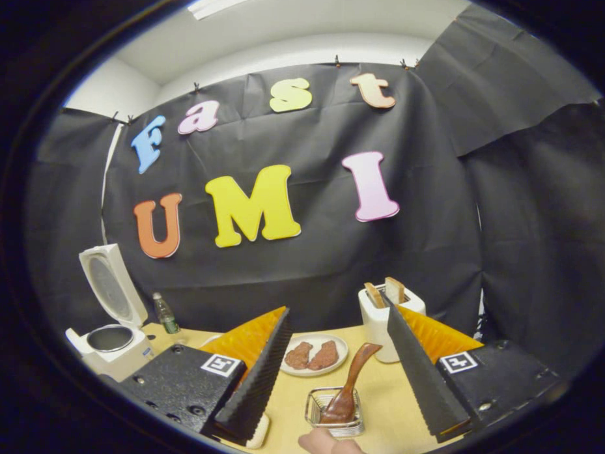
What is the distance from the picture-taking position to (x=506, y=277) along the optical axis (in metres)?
0.49

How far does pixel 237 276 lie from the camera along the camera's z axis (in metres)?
0.79

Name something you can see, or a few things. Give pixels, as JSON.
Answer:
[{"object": "bottle", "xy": [164, 312]}, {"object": "wire chopstick holder", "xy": [346, 432]}, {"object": "wooden spoon", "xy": [347, 387]}]

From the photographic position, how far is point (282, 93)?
823mm

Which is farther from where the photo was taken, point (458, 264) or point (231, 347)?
point (458, 264)

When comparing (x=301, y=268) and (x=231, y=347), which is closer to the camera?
(x=231, y=347)

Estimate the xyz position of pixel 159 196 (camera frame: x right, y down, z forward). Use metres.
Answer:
(-0.704, -0.165, 0.828)

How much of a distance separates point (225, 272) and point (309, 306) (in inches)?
14.53

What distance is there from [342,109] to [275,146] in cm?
35.8

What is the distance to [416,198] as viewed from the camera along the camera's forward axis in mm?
727

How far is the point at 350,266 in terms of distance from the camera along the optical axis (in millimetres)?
748

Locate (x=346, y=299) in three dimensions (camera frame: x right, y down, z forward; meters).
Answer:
(0.163, 0.319, 0.744)

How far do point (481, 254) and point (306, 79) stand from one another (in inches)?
50.08

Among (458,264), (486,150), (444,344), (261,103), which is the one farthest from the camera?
(261,103)

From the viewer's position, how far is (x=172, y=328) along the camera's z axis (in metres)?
0.53

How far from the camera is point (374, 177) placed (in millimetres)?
750

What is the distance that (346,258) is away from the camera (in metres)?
0.75

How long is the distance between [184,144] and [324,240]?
0.85 metres
